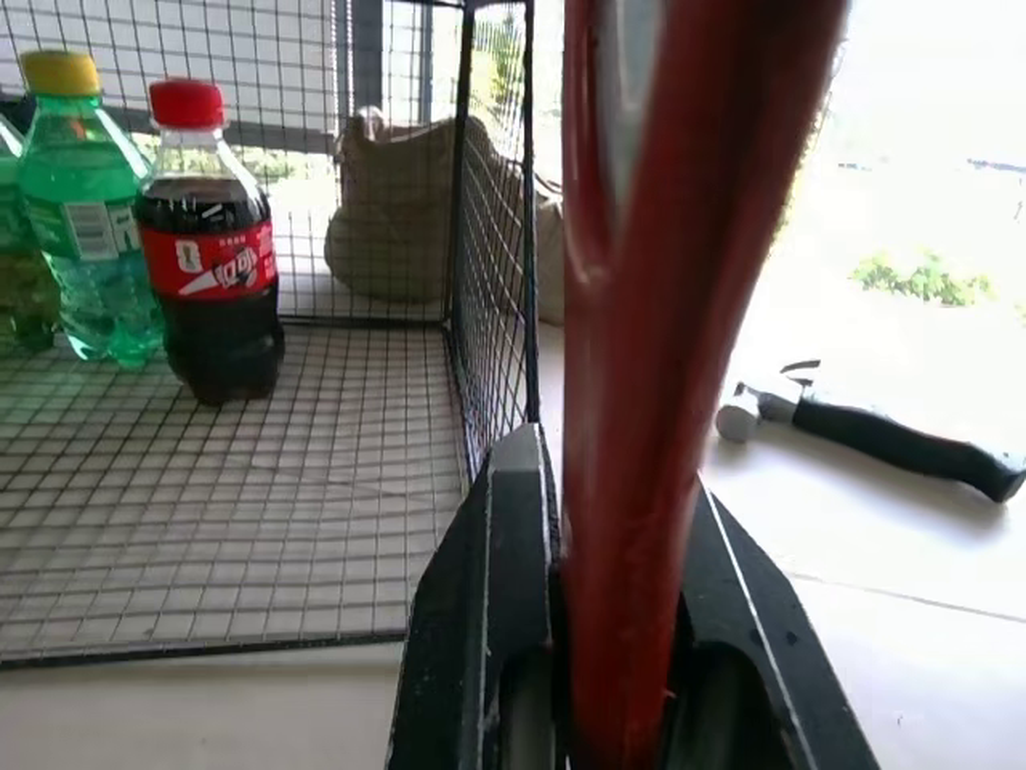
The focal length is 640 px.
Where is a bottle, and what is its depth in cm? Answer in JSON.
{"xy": [201, 207], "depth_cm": 28.0}
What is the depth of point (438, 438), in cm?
33.6
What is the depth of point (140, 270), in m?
0.326
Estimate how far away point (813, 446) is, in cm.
37.0
